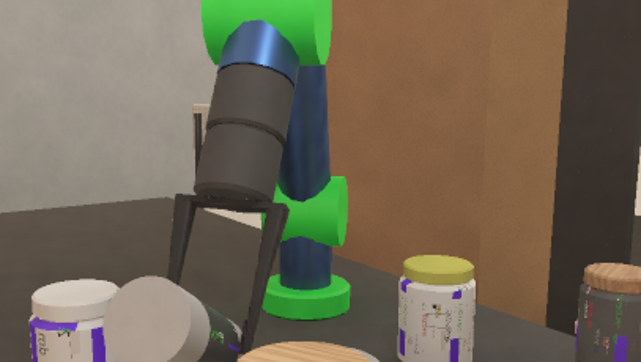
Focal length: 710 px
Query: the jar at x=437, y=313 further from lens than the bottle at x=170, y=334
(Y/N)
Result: Y
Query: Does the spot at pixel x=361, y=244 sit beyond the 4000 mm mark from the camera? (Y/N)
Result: N
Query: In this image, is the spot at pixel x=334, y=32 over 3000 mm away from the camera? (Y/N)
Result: N
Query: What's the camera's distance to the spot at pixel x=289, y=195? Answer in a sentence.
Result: The spot at pixel x=289, y=195 sits about 906 mm away.
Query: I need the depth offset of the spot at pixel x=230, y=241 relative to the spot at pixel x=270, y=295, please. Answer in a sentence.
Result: The spot at pixel x=230, y=241 is farther by 433 mm.
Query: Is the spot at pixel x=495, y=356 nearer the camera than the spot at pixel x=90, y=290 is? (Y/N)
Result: N
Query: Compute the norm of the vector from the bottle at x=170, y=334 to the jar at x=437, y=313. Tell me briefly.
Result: Best guess: 368 mm.
